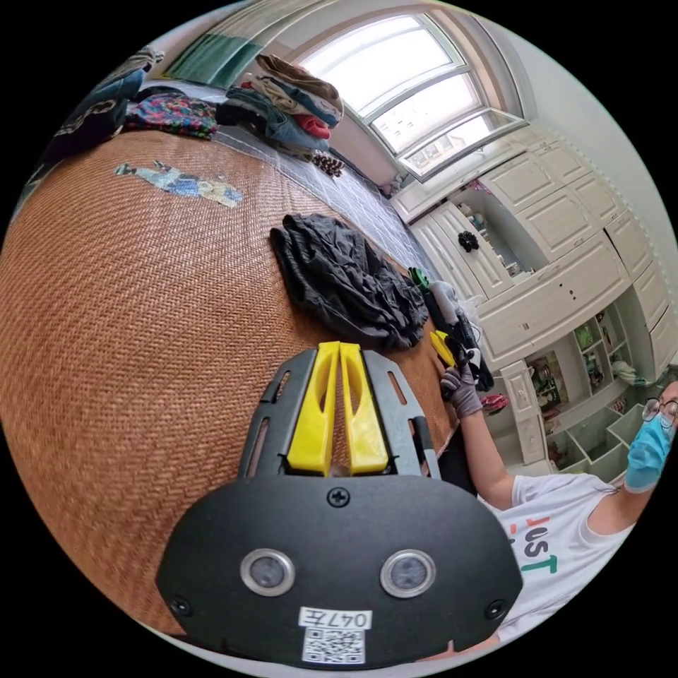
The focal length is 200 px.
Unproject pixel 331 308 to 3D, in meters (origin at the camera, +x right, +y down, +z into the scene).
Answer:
(-0.013, -0.045, 0.253)

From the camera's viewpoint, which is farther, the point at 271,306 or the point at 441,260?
the point at 441,260

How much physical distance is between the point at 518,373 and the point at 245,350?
1.853 metres

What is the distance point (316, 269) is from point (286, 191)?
1.019 feet

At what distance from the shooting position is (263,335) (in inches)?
7.57

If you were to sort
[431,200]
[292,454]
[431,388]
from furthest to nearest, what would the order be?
1. [431,200]
2. [431,388]
3. [292,454]

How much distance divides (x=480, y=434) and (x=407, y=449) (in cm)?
53.3

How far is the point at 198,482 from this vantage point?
93mm

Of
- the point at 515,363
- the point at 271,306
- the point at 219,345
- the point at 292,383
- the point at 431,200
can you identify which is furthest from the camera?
the point at 431,200

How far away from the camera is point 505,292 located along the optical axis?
52.20 inches

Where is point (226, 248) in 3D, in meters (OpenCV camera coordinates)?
(-0.137, -0.112, 0.197)

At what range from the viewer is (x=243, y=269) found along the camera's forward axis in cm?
20.5

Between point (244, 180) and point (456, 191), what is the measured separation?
7.509 ft

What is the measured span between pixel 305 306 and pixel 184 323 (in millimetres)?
147

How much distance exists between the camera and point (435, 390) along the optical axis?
1.625 feet

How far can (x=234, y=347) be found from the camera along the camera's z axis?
16.2cm

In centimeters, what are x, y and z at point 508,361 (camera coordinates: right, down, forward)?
(138.2, 14.6, 129.3)

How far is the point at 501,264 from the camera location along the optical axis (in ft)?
4.417

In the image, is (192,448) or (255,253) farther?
(255,253)

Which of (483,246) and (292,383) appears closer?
(292,383)

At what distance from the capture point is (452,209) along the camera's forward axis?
1633 millimetres

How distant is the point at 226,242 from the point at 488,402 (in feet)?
5.846

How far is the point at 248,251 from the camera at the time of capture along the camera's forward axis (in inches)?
8.77
